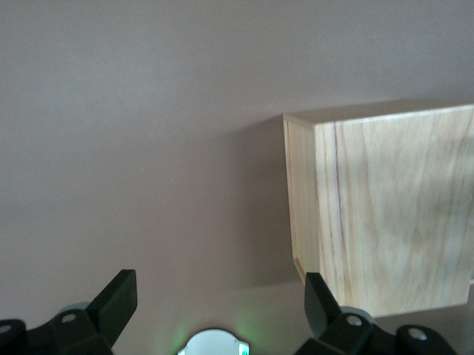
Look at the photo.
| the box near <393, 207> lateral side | Right |
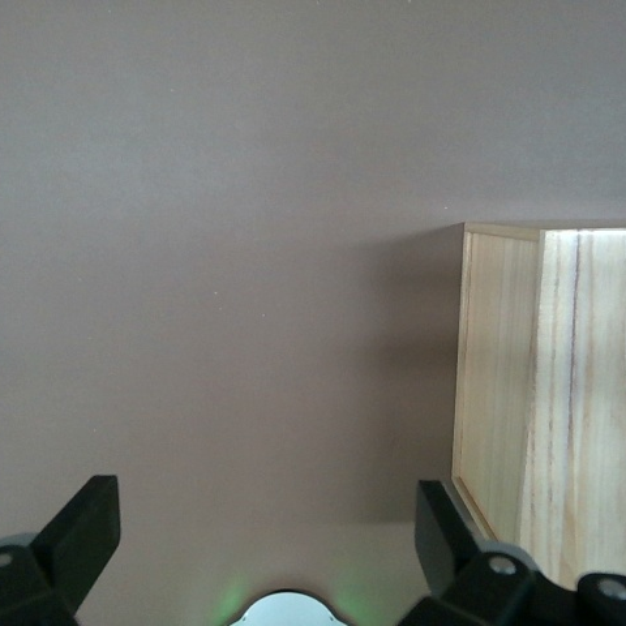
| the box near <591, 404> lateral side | Right |
